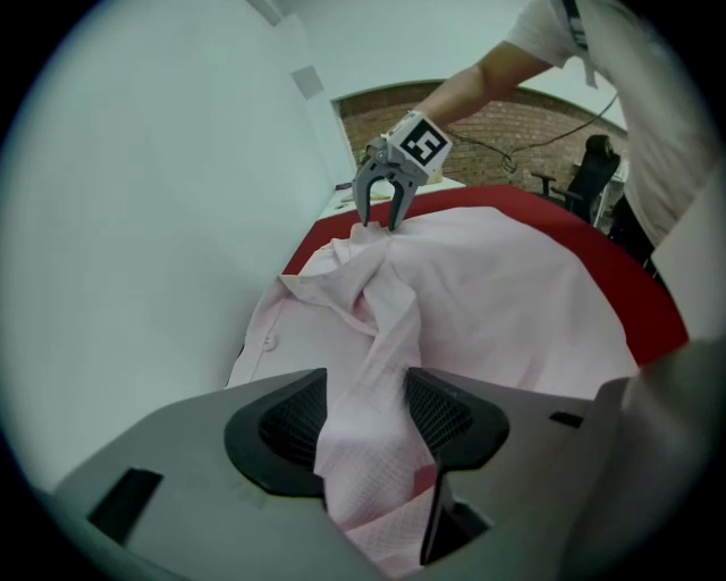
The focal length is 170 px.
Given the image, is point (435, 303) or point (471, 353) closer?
point (471, 353)

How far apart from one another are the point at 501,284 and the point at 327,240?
0.425 m

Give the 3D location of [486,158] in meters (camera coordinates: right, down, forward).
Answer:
(1.071, -1.153, 1.125)

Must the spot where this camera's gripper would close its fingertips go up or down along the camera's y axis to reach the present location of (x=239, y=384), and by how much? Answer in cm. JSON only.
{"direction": "down", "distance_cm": 8.1}

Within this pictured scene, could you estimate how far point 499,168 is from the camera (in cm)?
115.8

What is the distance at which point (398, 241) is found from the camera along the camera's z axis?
0.301 metres

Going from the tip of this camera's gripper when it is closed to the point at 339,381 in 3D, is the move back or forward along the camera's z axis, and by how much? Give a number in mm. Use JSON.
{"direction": "forward", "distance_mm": 59}

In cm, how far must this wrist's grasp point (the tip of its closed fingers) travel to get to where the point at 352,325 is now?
11.6

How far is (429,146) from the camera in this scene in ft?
0.658

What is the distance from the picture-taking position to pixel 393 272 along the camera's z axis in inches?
9.63

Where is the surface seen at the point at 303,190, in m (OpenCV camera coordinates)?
(-0.250, -0.389, 0.611)

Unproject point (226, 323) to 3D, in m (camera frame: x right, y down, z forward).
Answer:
(-0.233, 0.062, 0.236)

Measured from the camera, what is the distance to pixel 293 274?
38.1 centimetres

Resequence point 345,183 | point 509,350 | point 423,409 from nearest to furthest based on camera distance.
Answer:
point 423,409, point 509,350, point 345,183

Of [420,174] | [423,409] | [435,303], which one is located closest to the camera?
[423,409]

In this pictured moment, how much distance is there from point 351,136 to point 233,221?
1.378m

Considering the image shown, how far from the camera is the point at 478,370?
125 millimetres

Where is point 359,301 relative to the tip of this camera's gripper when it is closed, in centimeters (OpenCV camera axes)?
(-1.8, -3.3, 13.1)

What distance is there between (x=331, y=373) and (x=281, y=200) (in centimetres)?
50.9

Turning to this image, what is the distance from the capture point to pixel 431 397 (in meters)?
0.072

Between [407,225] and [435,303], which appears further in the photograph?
[407,225]

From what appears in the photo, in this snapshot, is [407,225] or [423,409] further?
[407,225]

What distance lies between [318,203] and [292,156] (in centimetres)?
23.5

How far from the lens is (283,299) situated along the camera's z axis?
28.9cm

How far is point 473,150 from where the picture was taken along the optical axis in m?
1.101

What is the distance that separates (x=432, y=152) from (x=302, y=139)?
0.852 m

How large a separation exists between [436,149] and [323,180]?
2.810 feet
